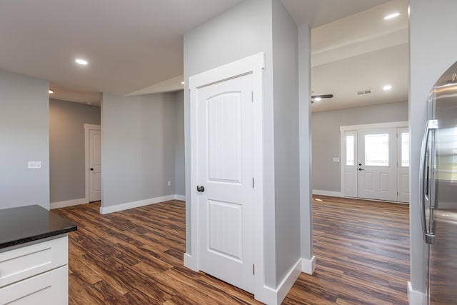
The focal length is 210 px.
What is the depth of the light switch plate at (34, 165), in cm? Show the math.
Endpoints: (27, 165), (41, 165)
Actual span: about 25.1 cm
Span in the image = 41 - 27 = 14 px
Distance from the camera = focal length * actual span / span in the image = 210 * 25.1 / 14 = 376.5 cm
